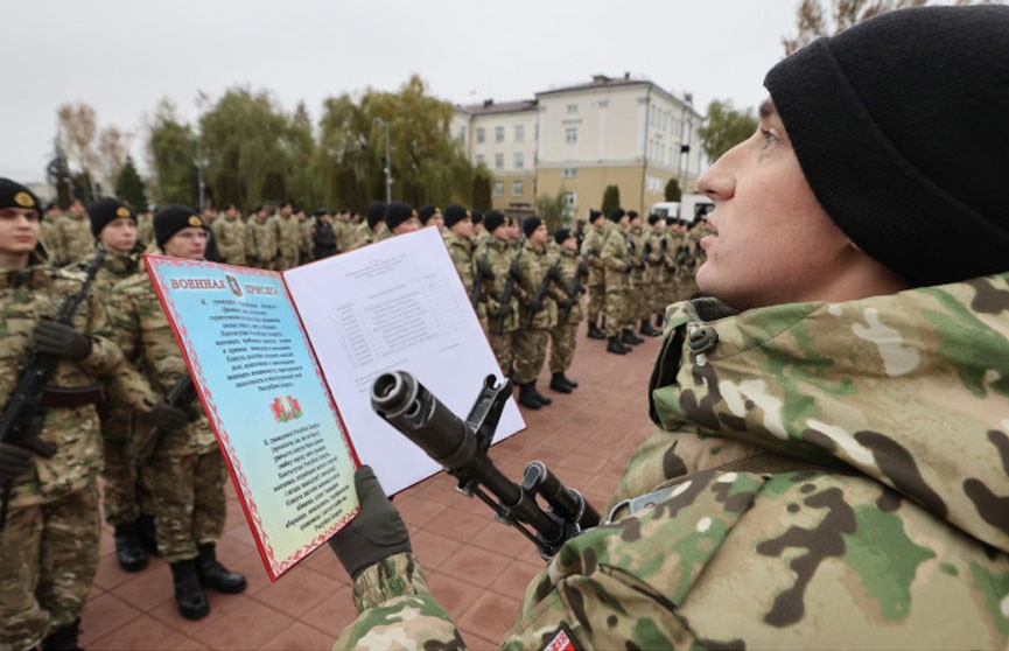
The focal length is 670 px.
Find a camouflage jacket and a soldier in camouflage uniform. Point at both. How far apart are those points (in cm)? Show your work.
Camouflage jacket: pixel (153, 365), depth: about 294.9 cm
Soldier in camouflage uniform: pixel (183, 436), depth: about 289.6 cm
Offset across the image: about 34.4 cm
Depth offset = 294.9 - 289.6 = 5.3 cm
Straight-line distance = sqrt(offset across the image^2 + depth offset^2) = sqrt(34.4^2 + 5.3^2) = 34.8 cm
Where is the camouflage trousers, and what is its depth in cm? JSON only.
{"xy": [187, 502], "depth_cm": 294.7}
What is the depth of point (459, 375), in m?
1.860
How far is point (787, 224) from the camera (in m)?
1.176
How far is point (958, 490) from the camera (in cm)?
97.8
